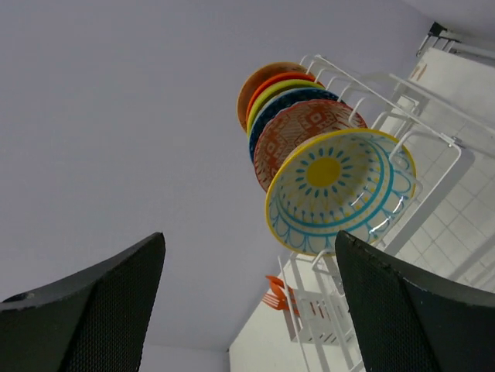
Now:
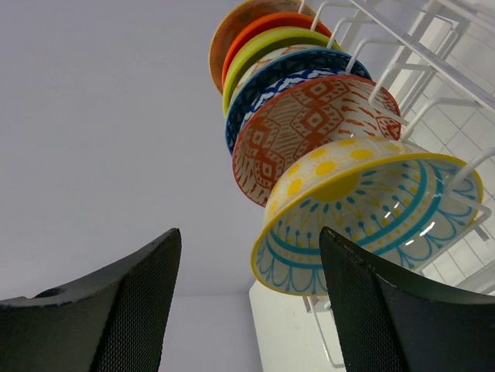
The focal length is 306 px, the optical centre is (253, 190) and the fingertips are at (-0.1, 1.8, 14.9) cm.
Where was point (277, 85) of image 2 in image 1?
[290, 105]
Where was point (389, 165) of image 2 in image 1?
[360, 161]
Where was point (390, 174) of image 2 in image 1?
[361, 169]
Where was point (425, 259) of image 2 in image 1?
[384, 229]
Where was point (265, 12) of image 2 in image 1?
[281, 72]
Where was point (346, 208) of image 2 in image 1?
[331, 196]
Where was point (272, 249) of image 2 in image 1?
[283, 217]
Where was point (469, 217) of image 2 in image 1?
[410, 191]
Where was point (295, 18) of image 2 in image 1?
[303, 76]
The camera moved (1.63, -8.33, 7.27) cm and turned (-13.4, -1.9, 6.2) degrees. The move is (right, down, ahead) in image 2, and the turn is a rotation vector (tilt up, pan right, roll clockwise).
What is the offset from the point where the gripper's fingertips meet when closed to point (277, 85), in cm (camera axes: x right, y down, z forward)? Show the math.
Same point in image 1: (290, 105)
Lens distortion: small
Without the rotation = (290, 105) rotated by (13.4, 1.9, -6.2) degrees = (290, 16)
Parallax in y = 16 - 85 = -69 px
Pixels from centre = 16 - 190 = -174 px
Depth = (focal length * move down - pixels from centre * move ahead) / parallax = (306 * (-8.33) - (-174) * 7.27) / (-69) = (-2548.98 - (-1264.98)) / (-69) = -1284 / (-69) = 18.6 cm
Right of the camera = (x - centre x) * depth / focal length = (277 - 253) * 18.6 / 306 = 1.5 cm
Down from the camera = (y - centre y) * depth / focal length = (85 - 190) * 18.6 / 306 = -6.4 cm
From the fingertips = (right, down, depth) - fingertips = (1.5, -6.4, 18.6) - (-0.1, 1.8, 14.9) = (1.6, -8.2, 3.7) cm
Between the fingers? no
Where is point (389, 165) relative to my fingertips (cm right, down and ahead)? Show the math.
Same point in image 1: (360, 161)
Lens distortion: small
Without the rotation = (360, 161) rotated by (13.4, 1.9, -6.2) degrees = (370, 72)
Parallax in y = 72 - 165 = -93 px
Pixels from centre = 72 - 190 = -118 px
Depth = (focal length * move down - pixels from centre * move ahead) / parallax = (306 * (-8.33) - (-118) * 7.27) / (-93) = (-2548.98 - (-857.86)) / (-93) = -1691.12 / (-93) = 18.2 cm
Right of the camera = (x - centre x) * depth / focal length = (389 - 253) * 18.2 / 306 = 8.1 cm
Down from the camera = (y - centre y) * depth / focal length = (165 - 190) * 18.2 / 306 = -1.5 cm
From the fingertips = (right, down, depth) - fingertips = (8.1, -1.5, 18.2) - (-0.1, 1.8, 14.9) = (8.2, -3.3, 3.3) cm
Between the fingers? no
